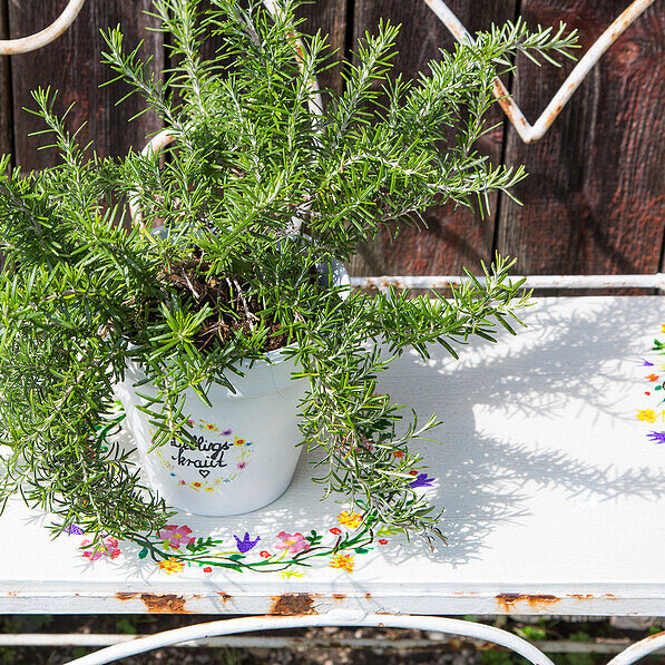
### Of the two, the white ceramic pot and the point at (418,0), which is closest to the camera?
That's the white ceramic pot.

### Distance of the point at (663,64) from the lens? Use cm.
Somewhere near 128 centimeters.

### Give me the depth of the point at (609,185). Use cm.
It's about 132 centimeters away.

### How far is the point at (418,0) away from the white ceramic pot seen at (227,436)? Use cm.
Just about 47 centimeters.

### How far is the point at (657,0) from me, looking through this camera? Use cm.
Depth: 125 centimeters.

